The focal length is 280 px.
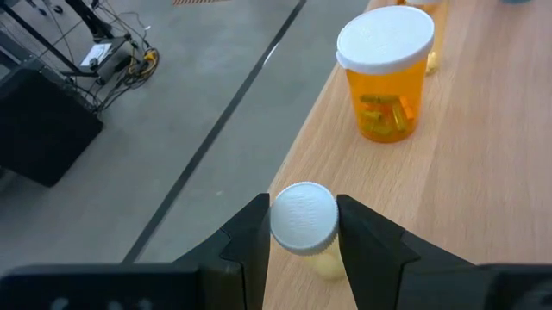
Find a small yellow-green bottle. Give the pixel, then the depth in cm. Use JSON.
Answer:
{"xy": [304, 221], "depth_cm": 9.6}

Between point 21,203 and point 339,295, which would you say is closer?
point 339,295

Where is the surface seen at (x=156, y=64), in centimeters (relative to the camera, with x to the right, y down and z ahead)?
(-108.6, -83.5, 247.4)

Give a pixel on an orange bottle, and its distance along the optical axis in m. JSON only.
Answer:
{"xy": [385, 73], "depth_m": 0.128}

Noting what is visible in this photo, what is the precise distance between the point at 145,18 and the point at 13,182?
2.113m

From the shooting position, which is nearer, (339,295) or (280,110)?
(339,295)

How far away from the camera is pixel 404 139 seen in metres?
0.173

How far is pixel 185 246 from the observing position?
1.322 metres

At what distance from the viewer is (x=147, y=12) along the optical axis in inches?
127.51

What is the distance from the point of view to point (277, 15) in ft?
7.386

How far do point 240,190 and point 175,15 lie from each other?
2.446 meters

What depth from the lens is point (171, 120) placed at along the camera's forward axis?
192.0 cm

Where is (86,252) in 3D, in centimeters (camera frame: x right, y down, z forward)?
(-104.7, 52.0, 151.0)

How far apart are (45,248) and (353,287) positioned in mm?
2145

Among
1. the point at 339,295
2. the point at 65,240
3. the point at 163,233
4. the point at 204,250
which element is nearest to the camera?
the point at 204,250

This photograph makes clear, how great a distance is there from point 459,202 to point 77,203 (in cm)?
213.7

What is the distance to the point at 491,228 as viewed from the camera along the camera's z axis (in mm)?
132

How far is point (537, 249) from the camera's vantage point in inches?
4.80

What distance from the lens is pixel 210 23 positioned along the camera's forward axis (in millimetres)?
2557
